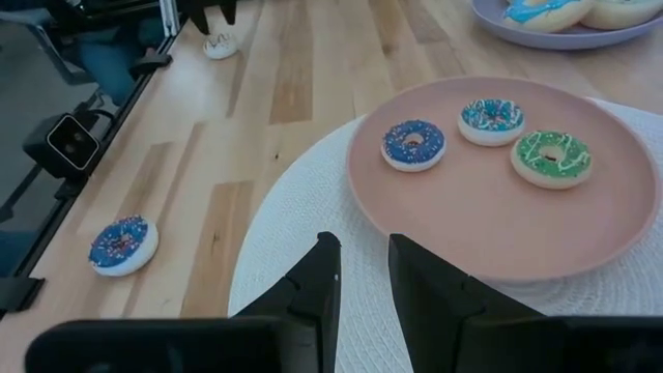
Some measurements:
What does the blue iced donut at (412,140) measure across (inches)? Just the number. 1.8
